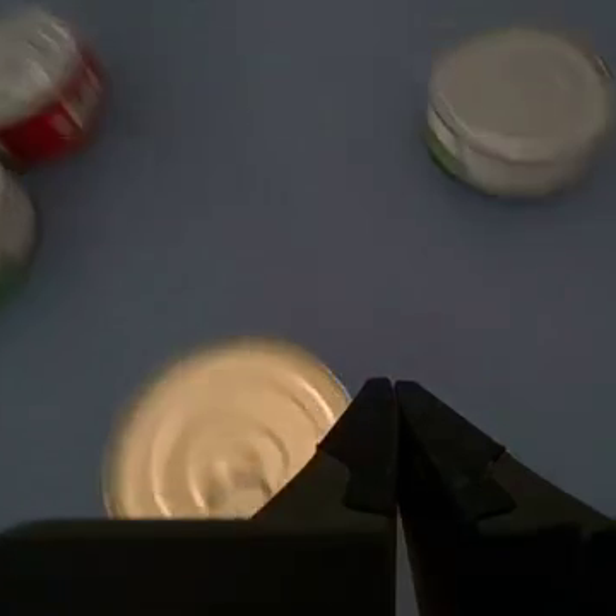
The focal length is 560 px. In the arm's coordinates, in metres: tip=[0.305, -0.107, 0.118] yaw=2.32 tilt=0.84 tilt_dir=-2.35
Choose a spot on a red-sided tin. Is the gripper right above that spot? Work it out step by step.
Red-sided tin: pixel (12, 79)
Spot straight below the gripper: (391, 504)
Gap right in the picture ~ -0.183 m
Gap up in the picture ~ 0.199 m
Picture right, in the arm's axes = (cos(yaw), sin(yaw)) = (cos(2.32), sin(2.32)) = (-0.681, 0.732)
Picture up, in the arm's axes = (-sin(yaw), cos(yaw)) = (-0.732, -0.681)
Move = gap right * picture right + gap up * picture up = -0.183 * (-0.681, 0.732) + 0.199 * (-0.732, -0.681) = (-0.021, -0.269) m
Target = tip + move = (0.305, -0.107) + (-0.021, -0.269) = (0.284, -0.376) m
Length of the move = sqrt((-0.021)**2 + (-0.269)**2) = 0.270 m
Lined up (within 0.02 m)? 0.270 >= 0.02, so no
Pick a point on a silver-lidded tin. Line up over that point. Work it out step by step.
Silver-lidded tin: pixel (226, 425)
Spot straight below the gripper: (391, 504)
Gap right in the picture ~ -0.054 m
Gap up in the picture ~ 0.019 m
Picture right, in the arm's axes = (cos(yaw), sin(yaw)) = (cos(2.32), sin(2.32)) = (-0.681, 0.732)
Picture up, in the arm's axes = (-sin(yaw), cos(yaw)) = (-0.732, -0.681)
Move = gap right * picture right + gap up * picture up = -0.054 * (-0.681, 0.732) + 0.019 * (-0.732, -0.681) = (0.023, -0.052) m
Target = tip + move = (0.305, -0.107) + (0.023, -0.052) = (0.328, -0.159) m
Length of the move = sqrt(0.023**2 + (-0.052)**2) = 0.057 m
Lined up before the move (within 0.02 m)? 0.057 >= 0.02, so no
